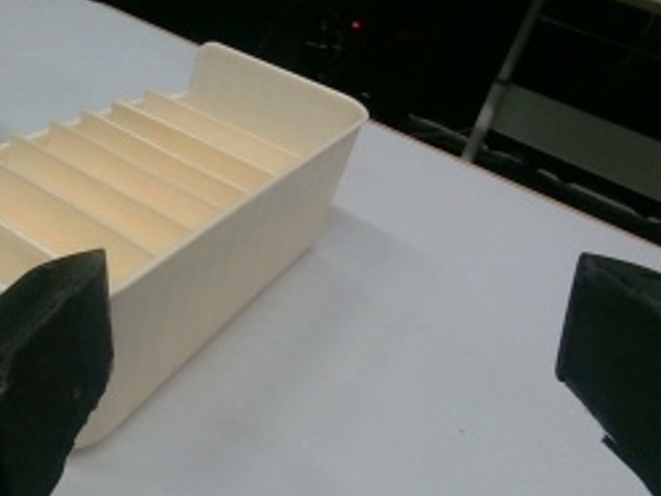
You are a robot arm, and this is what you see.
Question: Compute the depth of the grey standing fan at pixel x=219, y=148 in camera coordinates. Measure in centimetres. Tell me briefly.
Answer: I can't spot any grey standing fan.

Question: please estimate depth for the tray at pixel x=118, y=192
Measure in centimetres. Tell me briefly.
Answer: Estimated at 27.1 centimeters.

